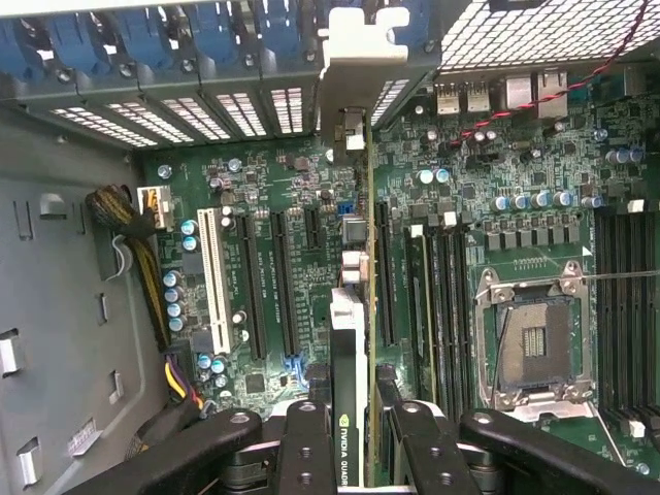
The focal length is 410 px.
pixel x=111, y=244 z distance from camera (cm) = 19.9
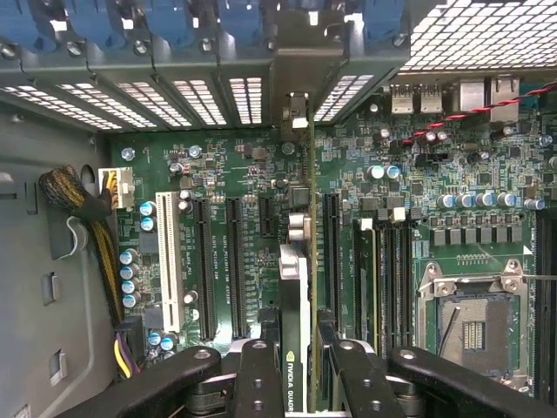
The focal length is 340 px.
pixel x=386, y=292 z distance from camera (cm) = 22.4
